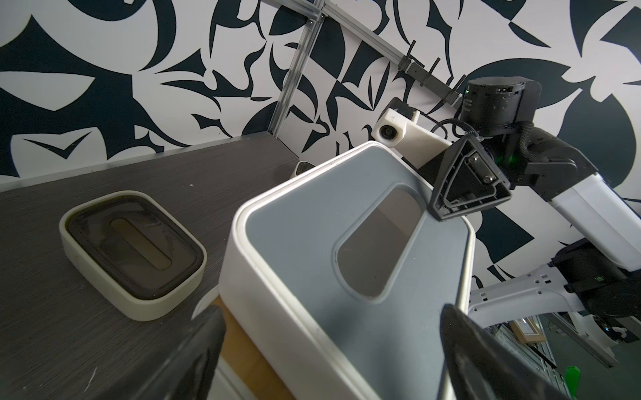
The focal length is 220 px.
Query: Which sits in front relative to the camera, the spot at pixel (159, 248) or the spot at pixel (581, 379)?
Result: the spot at pixel (159, 248)
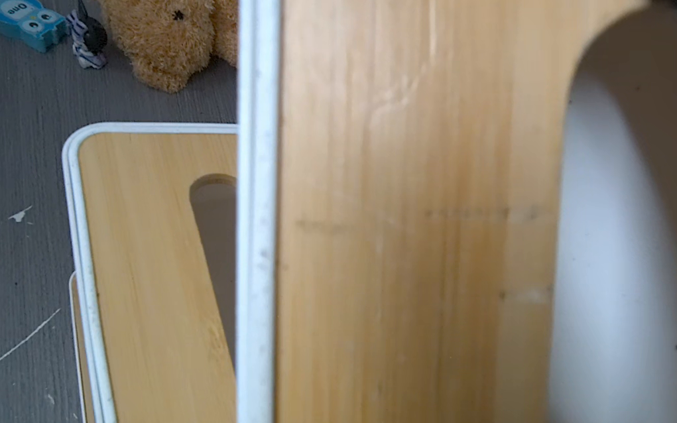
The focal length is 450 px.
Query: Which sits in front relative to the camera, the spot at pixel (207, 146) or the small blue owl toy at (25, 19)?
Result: the spot at pixel (207, 146)
